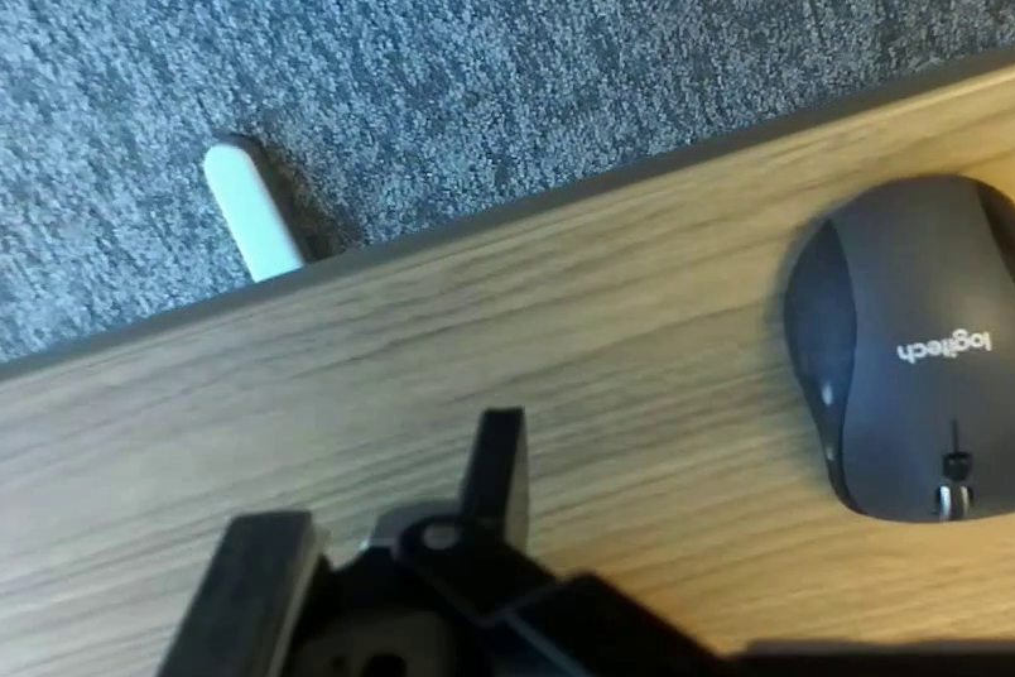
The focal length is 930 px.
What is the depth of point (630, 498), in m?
0.285
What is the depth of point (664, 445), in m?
0.276
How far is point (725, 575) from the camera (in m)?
0.295
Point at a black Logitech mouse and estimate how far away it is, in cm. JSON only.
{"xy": [927, 345], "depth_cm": 20.5}
